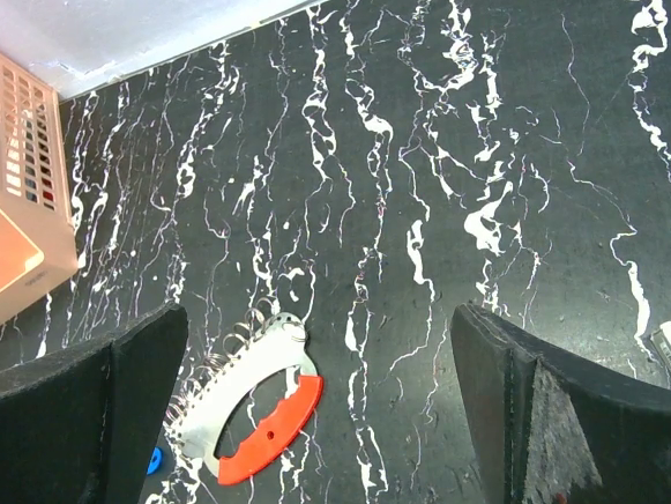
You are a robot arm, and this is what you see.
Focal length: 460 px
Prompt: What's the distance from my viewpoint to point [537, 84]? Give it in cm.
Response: 36.0 cm

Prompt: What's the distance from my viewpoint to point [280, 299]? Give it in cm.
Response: 39.4 cm

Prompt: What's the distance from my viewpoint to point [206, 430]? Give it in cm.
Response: 37.8 cm

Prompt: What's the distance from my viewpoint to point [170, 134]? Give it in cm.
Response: 52.8 cm

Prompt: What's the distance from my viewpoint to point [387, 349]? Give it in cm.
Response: 34.0 cm

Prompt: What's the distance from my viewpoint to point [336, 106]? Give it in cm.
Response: 43.8 cm

